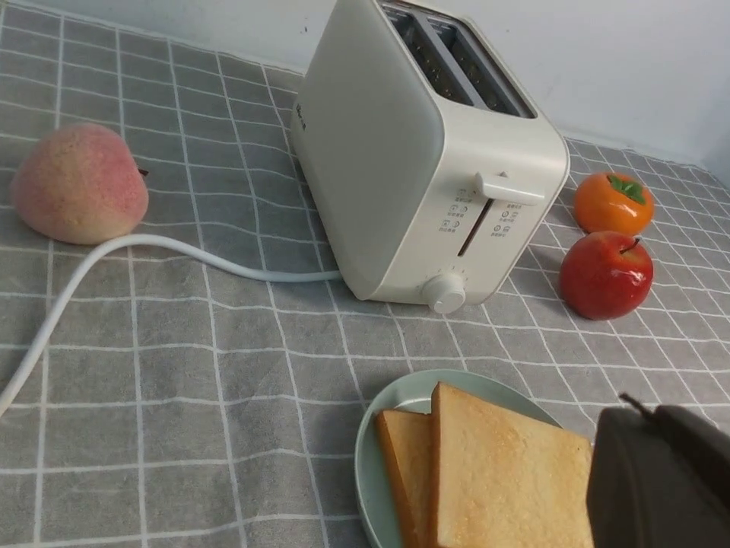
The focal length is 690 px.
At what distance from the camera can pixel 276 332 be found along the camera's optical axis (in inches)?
18.63

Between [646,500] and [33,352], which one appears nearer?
[646,500]

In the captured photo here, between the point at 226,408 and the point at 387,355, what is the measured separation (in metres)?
0.136

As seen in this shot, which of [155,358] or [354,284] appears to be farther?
[354,284]

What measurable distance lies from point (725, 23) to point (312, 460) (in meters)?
0.831

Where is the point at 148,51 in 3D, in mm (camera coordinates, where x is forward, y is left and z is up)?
(648, 201, 207)

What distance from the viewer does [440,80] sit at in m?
0.496

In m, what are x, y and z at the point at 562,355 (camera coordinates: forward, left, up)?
(0.593, -0.171, -0.070)

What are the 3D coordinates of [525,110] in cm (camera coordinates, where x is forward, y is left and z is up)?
(48.3, -11.3, 11.5)

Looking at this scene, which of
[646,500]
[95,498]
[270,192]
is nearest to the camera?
[646,500]

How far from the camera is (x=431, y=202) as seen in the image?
1.444ft

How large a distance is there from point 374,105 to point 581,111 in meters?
0.560

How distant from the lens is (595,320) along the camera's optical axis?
0.653 metres

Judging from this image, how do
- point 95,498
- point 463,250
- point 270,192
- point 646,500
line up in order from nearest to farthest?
point 646,500
point 95,498
point 463,250
point 270,192

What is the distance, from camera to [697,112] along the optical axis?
3.308 ft

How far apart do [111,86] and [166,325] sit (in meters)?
0.254

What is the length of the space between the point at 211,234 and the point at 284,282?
0.064 m

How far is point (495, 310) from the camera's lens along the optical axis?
59.5cm

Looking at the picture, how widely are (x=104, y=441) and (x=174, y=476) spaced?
0.041 metres

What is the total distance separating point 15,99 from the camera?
0.515 metres

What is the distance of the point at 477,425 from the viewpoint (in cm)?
44.0

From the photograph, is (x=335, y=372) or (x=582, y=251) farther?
(x=582, y=251)

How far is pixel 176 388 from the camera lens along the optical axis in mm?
405
